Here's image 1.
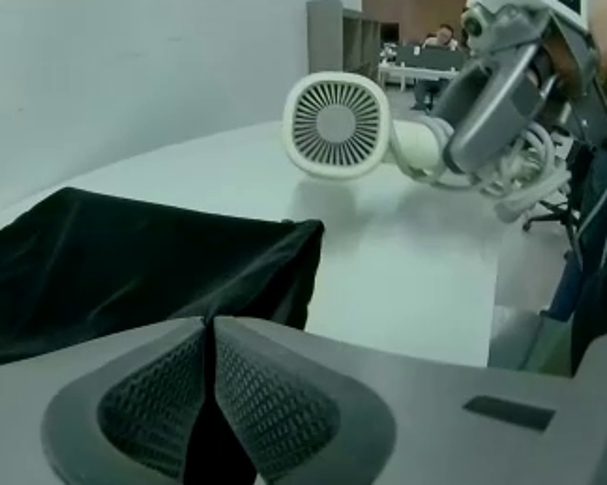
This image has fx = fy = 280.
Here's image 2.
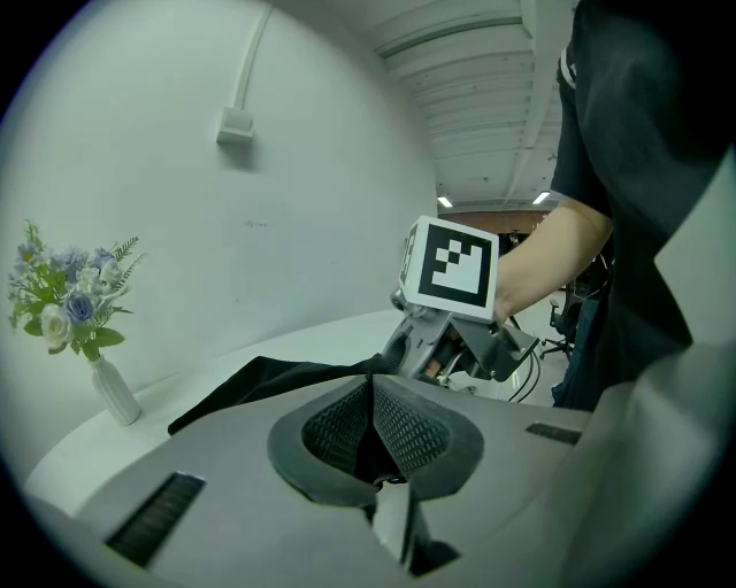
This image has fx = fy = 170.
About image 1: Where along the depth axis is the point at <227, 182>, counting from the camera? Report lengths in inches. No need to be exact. 14 inches.
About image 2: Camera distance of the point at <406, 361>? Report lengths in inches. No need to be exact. 5 inches.
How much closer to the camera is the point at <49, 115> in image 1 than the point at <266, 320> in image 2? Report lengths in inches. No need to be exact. 7 inches.
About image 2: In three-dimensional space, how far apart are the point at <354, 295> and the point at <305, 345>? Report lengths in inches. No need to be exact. 15 inches.
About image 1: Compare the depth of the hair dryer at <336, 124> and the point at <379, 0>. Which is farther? The point at <379, 0>.
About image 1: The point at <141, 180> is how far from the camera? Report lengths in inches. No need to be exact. 14 inches.
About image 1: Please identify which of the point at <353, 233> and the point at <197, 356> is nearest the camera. The point at <197, 356>.
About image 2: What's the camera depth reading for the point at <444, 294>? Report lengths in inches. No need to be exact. 4 inches.
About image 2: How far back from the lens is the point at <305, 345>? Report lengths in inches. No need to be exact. 17 inches.
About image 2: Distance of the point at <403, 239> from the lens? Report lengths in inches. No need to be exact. 45 inches.
